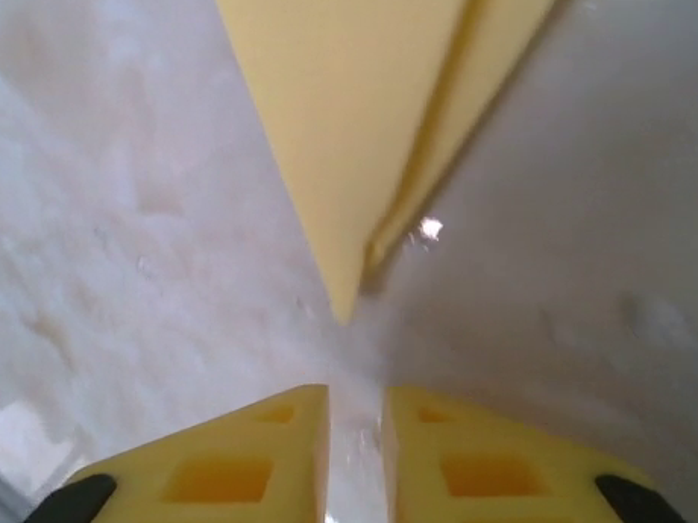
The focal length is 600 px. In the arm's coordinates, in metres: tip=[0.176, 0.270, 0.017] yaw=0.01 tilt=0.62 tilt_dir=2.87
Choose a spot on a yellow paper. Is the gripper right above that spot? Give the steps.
Yellow paper: pixel (378, 9)
Where the gripper would land: (378, 393)
Gap right in the image ≈ 0.003 m
Gap up in the image ≈ 0.060 m
Image right, in the arm's axes = (cos(yaw), sin(yaw)) = (cos(0.01), sin(0.01)) = (1.000, 0.010)
Image up, in the arm's axes = (-sin(yaw), cos(yaw)) = (-0.010, 1.000)
Move = gap right × image right + gap up × image up = 0.003 × (1.000, 0.010) + 0.060 × (-0.010, 1.000) = (0.002, 0.060) m
Target = tip + move = (0.176, 0.270) + (0.002, 0.060) = (0.178, 0.330) m
Distance to move = √(0.002² + 0.060²) = 0.060 m
Lined up (within 0.02 m)? 0.060 ≥ 0.02, so no
